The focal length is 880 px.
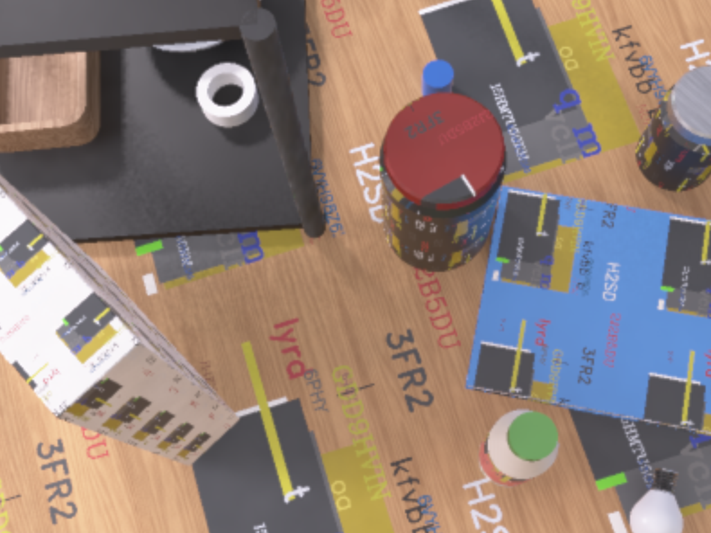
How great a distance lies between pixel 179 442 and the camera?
2.028 ft

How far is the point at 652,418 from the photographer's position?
668 mm

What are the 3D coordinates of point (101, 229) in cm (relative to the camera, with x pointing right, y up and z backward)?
(-21.5, 3.1, -74.3)

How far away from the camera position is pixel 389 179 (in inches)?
24.12

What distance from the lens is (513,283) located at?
70.6 cm

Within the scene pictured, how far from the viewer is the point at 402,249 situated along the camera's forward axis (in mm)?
700

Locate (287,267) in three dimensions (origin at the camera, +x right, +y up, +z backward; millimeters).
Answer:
(-57, -1, -737)

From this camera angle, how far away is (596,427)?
0.684 m

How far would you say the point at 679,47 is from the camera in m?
0.779

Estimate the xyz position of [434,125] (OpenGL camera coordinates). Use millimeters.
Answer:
(53, 95, -605)

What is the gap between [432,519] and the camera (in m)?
0.668

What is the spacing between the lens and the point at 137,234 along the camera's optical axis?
0.741 meters
